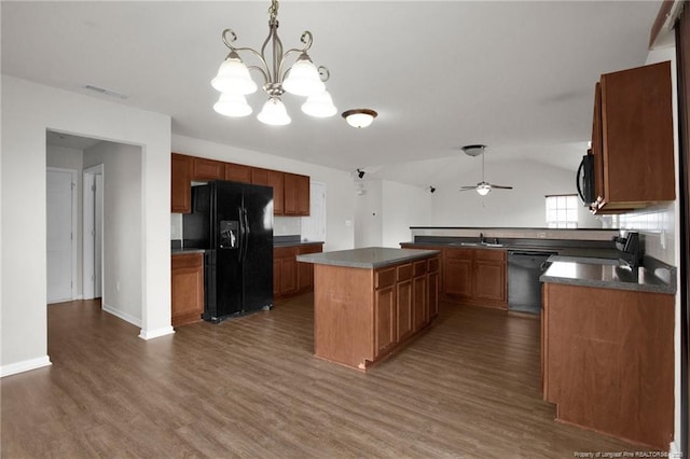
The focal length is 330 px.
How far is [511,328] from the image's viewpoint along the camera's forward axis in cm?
401

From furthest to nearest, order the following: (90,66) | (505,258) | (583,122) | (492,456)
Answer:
1. (505,258)
2. (583,122)
3. (90,66)
4. (492,456)

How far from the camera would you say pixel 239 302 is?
4.44 meters

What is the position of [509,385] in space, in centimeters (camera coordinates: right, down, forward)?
(127, 120, 257)

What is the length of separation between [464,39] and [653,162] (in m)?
1.31

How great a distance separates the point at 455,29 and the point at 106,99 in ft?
10.6

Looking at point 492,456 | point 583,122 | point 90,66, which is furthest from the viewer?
point 583,122

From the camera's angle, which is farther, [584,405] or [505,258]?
[505,258]

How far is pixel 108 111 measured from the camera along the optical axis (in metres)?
3.31

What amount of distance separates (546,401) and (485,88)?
2546 mm

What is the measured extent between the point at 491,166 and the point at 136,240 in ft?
33.3

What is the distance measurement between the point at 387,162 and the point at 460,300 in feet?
9.92

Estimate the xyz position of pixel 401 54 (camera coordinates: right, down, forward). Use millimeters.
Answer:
(408, -1264, 2402)

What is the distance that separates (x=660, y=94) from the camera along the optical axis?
1.74 metres

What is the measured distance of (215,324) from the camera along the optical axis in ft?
13.5

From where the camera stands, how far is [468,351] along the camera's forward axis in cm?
326

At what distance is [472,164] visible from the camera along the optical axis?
1018 cm

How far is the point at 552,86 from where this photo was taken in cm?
299

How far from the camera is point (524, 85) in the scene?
117 inches

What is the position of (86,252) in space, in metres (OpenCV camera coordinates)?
(-4.18, 0.38, 5.39)

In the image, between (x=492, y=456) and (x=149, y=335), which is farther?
(x=149, y=335)

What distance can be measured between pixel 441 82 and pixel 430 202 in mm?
9279
